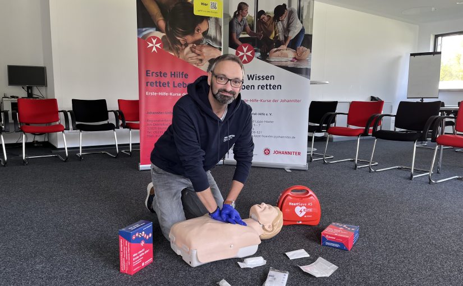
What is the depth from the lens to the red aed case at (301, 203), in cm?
218.8
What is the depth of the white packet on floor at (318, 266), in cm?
162.5
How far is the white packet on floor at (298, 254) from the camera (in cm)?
178.3
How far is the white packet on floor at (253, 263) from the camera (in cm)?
166.5
